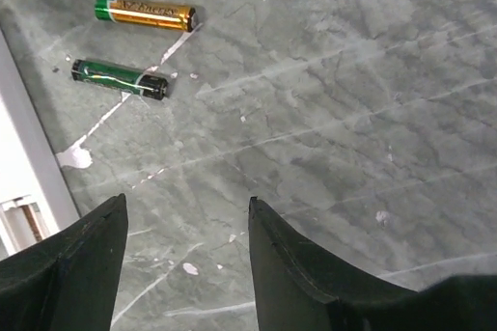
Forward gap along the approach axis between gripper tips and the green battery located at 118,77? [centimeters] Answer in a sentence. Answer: The green battery located at 118,77 lies ahead of the gripper tips, along the gripper axis, by 6 centimeters.
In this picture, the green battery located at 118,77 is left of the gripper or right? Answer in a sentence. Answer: Compared with the jaws, the green battery located at 118,77 is off to the left.
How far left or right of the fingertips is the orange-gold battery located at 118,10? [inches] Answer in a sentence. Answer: The sideways correction needed to align the end effector with the orange-gold battery located at 118,10 is 1 inch to the left.
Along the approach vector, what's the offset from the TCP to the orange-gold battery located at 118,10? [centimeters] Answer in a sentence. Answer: Only counting the approach direction, the orange-gold battery located at 118,10 is forward of the fingertip plane by 8 centimeters.
